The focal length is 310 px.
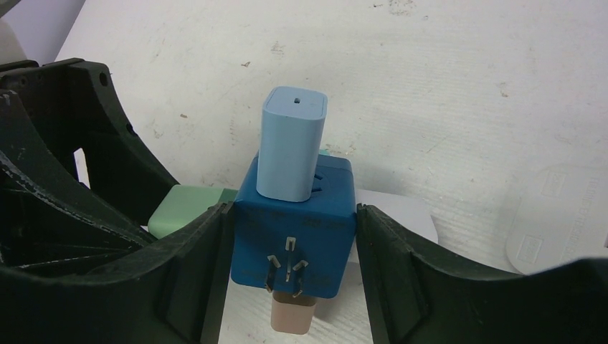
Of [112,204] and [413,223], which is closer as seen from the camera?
[413,223]

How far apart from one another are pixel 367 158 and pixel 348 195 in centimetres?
9.2

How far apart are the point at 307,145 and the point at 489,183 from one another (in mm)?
139

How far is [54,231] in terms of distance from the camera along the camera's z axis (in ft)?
0.469

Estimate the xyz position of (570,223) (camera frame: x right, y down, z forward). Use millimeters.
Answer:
(135, 26, 155)

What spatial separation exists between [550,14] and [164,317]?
0.283 m

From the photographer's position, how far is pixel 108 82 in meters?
0.183

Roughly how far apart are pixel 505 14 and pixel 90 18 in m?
0.623

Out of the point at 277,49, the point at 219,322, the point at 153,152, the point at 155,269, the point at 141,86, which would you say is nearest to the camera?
the point at 155,269

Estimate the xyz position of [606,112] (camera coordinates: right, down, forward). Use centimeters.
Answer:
(18.0, -3.5, 18.2)

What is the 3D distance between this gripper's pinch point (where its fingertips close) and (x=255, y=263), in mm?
35

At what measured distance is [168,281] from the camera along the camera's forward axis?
74 millimetres

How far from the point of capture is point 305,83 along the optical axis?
0.287 metres

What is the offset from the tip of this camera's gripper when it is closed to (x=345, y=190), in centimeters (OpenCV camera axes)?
(2.5, -0.9, 0.9)

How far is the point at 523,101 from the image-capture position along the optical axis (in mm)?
203

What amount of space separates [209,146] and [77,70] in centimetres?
15.8

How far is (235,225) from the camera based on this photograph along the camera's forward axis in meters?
0.147

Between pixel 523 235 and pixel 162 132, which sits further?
pixel 162 132

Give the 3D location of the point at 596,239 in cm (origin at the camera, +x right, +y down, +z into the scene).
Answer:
(13.9, 3.2, 14.5)

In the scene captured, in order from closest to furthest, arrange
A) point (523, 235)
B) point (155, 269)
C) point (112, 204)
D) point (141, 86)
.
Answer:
point (155, 269)
point (523, 235)
point (112, 204)
point (141, 86)

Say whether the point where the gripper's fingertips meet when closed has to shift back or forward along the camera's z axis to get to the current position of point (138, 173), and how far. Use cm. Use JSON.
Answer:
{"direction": "forward", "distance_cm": 4.2}

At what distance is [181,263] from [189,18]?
406 millimetres

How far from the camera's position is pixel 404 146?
9.05 inches

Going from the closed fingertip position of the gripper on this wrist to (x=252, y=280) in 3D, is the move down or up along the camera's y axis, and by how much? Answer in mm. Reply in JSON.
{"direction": "down", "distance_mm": 38}

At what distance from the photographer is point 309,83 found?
28.5cm

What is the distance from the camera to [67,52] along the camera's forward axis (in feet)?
1.769

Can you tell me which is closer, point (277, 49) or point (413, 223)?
point (413, 223)
